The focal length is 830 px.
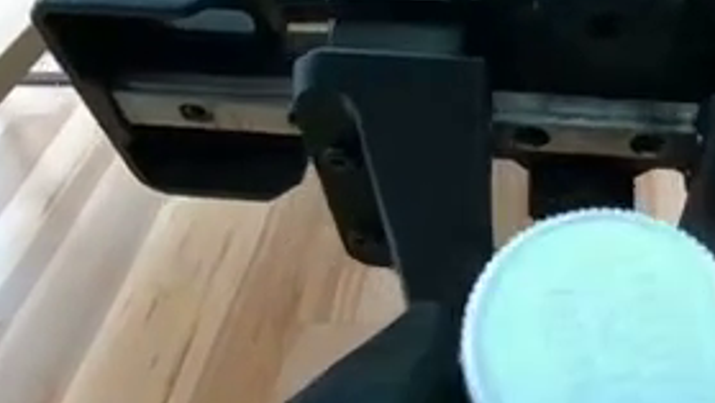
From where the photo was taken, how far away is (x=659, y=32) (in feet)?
0.401

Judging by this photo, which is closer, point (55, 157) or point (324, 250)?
point (324, 250)

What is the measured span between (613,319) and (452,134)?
57 millimetres

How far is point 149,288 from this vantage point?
1.349 feet

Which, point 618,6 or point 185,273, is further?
point 185,273

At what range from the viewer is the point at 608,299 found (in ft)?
0.255

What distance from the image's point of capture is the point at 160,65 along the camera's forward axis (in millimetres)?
165

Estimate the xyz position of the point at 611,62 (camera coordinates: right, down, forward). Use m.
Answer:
(0.041, -0.022, 0.130)

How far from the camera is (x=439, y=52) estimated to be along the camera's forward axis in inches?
5.20

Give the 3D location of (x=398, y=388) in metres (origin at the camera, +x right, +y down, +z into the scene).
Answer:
(0.004, 0.018, 0.079)

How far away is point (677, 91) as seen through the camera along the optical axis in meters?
0.131

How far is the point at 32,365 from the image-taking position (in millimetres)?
388

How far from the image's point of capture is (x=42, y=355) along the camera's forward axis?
0.391m

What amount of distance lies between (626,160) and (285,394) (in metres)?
0.234

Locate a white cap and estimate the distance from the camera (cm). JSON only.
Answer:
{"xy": [608, 350], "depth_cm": 7.5}

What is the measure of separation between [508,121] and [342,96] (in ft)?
0.100

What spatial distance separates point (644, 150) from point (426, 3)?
0.045 metres

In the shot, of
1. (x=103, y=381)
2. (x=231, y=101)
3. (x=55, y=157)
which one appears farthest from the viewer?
(x=55, y=157)
